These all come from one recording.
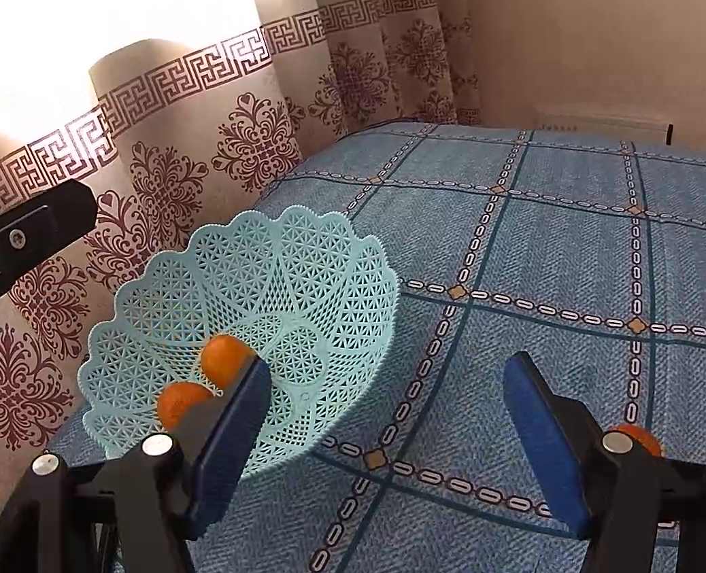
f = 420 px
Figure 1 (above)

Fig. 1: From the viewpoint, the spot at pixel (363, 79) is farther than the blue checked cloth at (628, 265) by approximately 376mm.
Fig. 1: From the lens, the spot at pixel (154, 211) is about 449mm away.
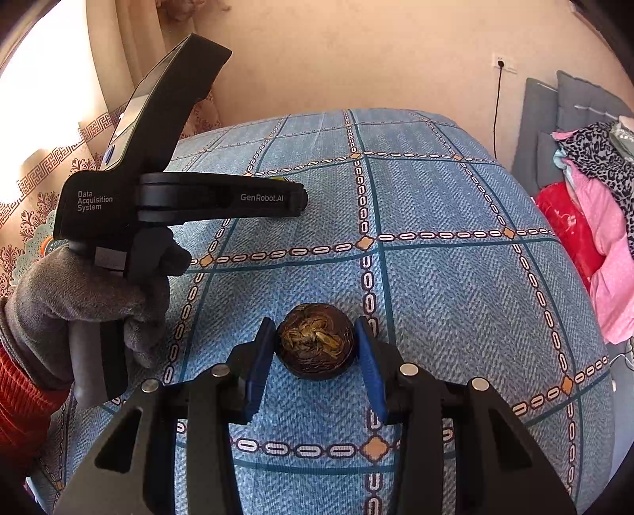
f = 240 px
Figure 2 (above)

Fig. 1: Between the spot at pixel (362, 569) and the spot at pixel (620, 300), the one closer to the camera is the spot at pixel (362, 569).
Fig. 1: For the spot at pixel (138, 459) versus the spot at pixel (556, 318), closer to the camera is the spot at pixel (138, 459).
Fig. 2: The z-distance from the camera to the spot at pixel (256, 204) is 117mm.
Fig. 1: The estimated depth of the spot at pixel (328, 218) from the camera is 293mm.
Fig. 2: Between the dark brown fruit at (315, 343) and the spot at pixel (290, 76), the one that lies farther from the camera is the spot at pixel (290, 76).
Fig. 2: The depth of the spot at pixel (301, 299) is 150mm.
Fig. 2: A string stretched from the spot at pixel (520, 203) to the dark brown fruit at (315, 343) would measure 238mm.
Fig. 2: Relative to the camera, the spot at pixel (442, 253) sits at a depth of 151mm.
